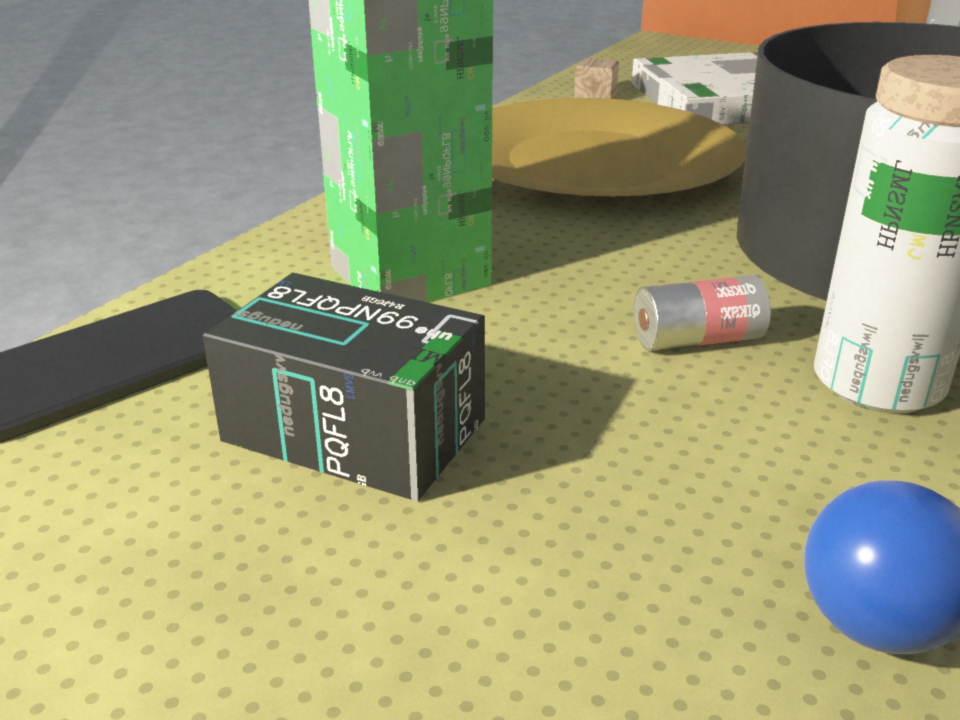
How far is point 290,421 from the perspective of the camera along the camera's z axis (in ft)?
1.339

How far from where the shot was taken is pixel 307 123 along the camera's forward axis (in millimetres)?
3234

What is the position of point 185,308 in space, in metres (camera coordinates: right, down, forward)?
(-0.158, -0.028, 0.525)

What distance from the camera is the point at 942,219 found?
398mm

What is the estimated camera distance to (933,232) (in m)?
0.402

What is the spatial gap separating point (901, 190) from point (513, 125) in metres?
0.429

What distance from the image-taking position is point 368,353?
0.392 meters

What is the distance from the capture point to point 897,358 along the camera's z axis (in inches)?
17.07

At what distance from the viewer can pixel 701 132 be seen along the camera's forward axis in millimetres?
764

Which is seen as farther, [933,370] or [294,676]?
[933,370]

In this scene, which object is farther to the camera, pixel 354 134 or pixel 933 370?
pixel 354 134

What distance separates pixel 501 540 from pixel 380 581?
5.0 centimetres

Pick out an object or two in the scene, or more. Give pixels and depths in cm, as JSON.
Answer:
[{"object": "ball", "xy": [888, 566], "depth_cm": 30.2}, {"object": "box", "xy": [349, 382], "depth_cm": 38.3}]

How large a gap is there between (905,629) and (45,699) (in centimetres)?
27.3

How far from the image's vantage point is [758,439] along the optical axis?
0.437 metres

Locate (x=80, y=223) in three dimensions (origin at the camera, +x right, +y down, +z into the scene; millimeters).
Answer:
(-1030, -352, 2524)

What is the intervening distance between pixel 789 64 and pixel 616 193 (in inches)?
5.33

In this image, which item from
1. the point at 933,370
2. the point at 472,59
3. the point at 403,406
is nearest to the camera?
the point at 403,406
